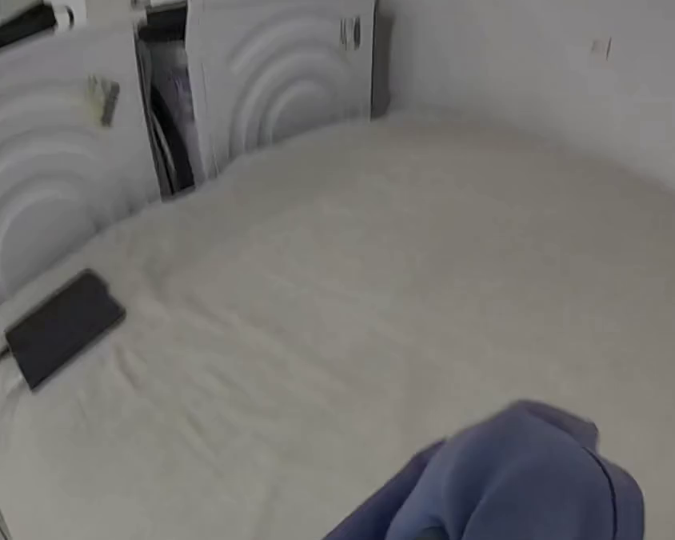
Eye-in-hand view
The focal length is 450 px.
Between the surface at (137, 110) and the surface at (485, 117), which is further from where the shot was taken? the surface at (485, 117)
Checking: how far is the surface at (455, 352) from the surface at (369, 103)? approx. 96.6 cm
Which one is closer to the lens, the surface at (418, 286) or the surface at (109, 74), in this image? the surface at (418, 286)
